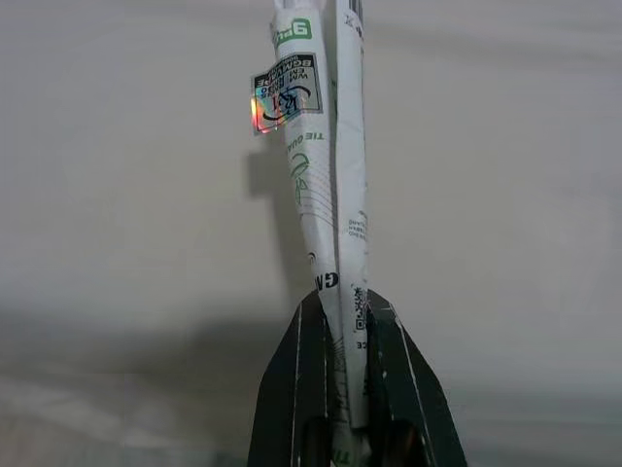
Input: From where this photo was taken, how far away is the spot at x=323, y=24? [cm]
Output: 10.4 cm
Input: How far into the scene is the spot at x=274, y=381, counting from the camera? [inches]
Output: 2.8 in
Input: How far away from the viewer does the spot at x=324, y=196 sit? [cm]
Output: 9.0 cm
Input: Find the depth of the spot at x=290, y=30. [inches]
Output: 4.1 in
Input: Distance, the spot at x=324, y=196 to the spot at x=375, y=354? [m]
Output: 0.036 m
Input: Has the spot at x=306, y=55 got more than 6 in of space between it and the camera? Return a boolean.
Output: False
